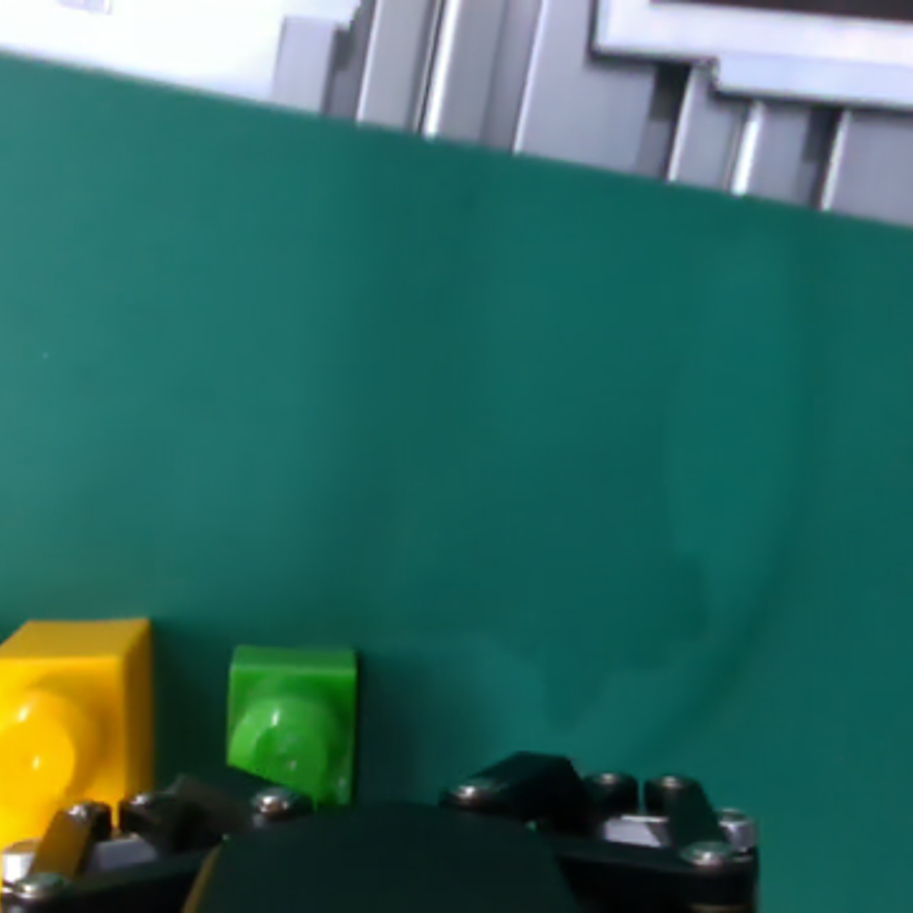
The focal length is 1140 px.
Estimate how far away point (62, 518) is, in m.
0.292
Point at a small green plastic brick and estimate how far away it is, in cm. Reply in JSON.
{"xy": [290, 706], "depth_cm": 26.4}
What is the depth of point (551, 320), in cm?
29.1
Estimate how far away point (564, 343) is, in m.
0.292
